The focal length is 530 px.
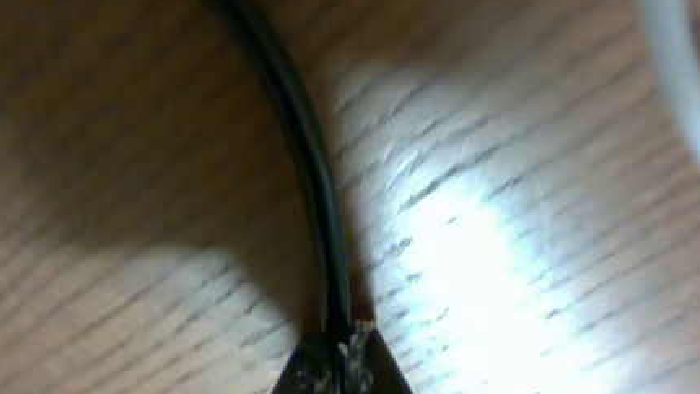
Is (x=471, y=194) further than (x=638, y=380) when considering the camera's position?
No

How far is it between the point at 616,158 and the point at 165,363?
0.271ft

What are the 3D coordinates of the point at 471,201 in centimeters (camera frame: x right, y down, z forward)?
(1.8, 0.1, 8.0)

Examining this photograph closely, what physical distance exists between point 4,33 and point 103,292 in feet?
0.140

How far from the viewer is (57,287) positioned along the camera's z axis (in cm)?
8.4

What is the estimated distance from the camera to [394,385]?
0.074m

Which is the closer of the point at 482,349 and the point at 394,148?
the point at 394,148

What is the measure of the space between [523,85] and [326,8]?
2.8 centimetres

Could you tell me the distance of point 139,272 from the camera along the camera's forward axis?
0.084 metres

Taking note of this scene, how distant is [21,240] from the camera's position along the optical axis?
0.259 feet

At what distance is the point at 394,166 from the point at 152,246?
39mm

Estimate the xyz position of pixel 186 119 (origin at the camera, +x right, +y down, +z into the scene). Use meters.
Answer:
(-0.022, -0.010, 0.070)

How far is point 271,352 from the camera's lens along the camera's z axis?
0.095 m

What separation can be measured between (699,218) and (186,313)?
85 millimetres

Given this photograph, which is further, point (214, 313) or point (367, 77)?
point (214, 313)

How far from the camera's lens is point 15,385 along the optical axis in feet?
0.315

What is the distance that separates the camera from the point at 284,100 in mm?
69

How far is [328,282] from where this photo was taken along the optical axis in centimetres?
8.5

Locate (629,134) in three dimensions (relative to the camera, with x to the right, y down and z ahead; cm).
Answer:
(3.9, -0.9, 7.6)

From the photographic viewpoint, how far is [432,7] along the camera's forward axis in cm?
6.5

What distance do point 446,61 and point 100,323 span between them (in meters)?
0.071
